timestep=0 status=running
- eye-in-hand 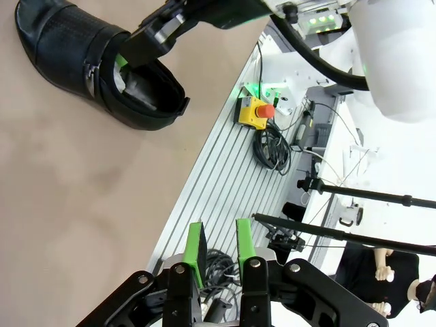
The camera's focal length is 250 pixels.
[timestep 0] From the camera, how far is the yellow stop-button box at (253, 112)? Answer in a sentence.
That's 64.0 centimeters.
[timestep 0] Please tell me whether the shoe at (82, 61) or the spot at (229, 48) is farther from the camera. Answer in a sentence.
The spot at (229, 48) lies farther out.
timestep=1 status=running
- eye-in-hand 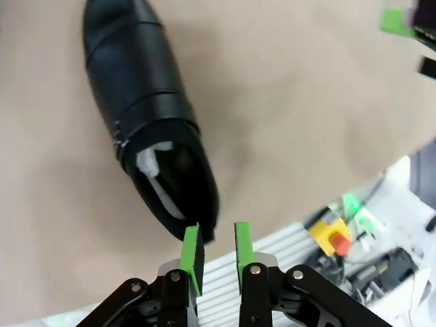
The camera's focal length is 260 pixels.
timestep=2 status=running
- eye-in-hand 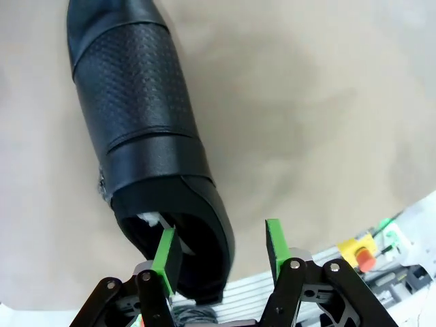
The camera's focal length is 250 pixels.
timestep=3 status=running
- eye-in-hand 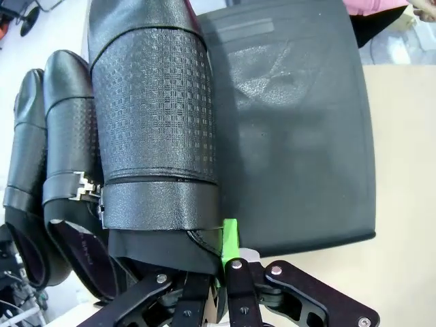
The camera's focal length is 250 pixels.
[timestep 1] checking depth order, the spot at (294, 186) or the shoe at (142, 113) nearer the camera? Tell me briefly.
The shoe at (142, 113), it seems.
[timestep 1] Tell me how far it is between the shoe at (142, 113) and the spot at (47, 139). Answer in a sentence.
That's roughly 15.3 centimeters.
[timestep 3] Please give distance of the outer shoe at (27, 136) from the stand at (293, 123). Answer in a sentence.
I'd say 28.4 centimeters.
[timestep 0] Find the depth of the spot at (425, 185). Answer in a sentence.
That's 136.7 centimeters.
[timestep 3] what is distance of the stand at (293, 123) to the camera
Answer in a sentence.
That's 21.6 centimeters.
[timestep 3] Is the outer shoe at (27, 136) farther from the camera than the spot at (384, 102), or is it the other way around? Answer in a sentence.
The spot at (384, 102) is more distant.
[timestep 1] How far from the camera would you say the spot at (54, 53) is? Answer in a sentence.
I'd estimate 22.7 centimeters.
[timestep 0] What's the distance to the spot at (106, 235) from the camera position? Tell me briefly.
Maybe 32.6 centimeters.
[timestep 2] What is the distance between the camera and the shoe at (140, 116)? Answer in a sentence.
I'd say 13.0 centimeters.
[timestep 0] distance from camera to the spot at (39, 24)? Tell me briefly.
Approximately 19.8 centimeters.
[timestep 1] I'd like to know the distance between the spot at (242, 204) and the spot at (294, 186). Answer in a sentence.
My estimate is 7.7 centimeters.
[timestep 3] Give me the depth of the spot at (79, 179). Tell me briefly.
18.2 centimeters from the camera.
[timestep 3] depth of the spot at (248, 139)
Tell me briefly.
22.9 centimeters or so.
